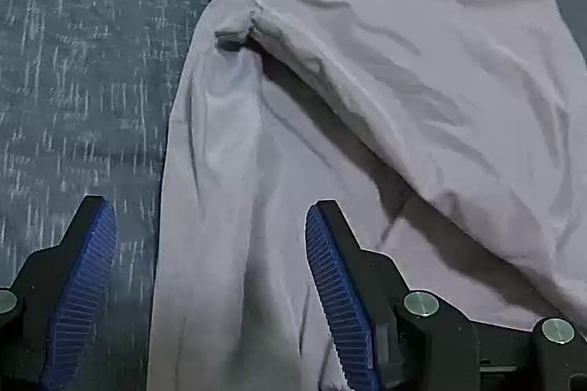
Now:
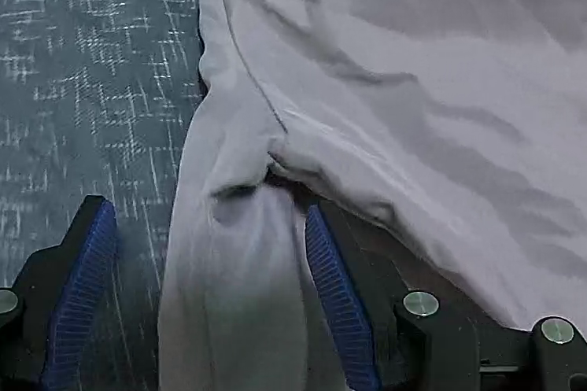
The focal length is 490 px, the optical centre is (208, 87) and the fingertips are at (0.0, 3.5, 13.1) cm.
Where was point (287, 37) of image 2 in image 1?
out of view
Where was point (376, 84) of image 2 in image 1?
[324, 7]
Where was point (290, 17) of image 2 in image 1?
out of view
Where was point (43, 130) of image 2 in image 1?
[106, 3]
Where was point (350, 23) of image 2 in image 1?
out of view
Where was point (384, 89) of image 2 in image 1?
[329, 10]
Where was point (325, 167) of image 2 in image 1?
[285, 34]
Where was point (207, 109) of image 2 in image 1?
[212, 6]
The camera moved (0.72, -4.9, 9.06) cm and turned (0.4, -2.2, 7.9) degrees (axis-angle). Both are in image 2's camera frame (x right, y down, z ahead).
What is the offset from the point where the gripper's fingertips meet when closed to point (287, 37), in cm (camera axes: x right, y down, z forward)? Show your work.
Same point in image 1: out of view, so can't triangulate
Depth by eye ≈ 17.6 cm
Right of the camera = (x - centre x) * depth / focal length = (287 - 208) * 17.6 / 490 = 2.8 cm
Down from the camera = (y - centre y) * depth / focal length = (37 - 87) * 17.6 / 490 = -1.8 cm
From the fingertips = (right, down, depth) - fingertips = (2.8, -1.8, 17.6) - (0.0, 3.5, 13.1) = (2.8, -5.3, 4.5) cm
Between the fingers? no
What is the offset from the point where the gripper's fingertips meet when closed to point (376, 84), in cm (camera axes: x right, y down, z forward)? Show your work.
Same point in image 1: (324, 7)
Lens distortion: small
With the camera's turn undone = (324, 7) rotated by (-0.4, 2.2, -7.9) degrees = (332, -7)
Shift in y = -7 - 84 = -91 px
Pixels from centre = -7 - 87 = -94 px
Depth = (focal length * move down - pixels from centre * move ahead) / shift = (490 * (-4.9) - (-94) * 9.06) / (-91) = (-2401 - (-851.64)) / (-91) = -1549.36 / (-91) = 17.0 cm
Right of the camera ≈ 6.1 cm
Down from the camera ≈ -0.1 cm
From the fingertips = (right, down, depth) - fingertips = (6.1, -0.1, 17.0) - (0.0, 3.5, 13.1) = (6.1, -3.6, 3.9) cm
Between the fingers? no
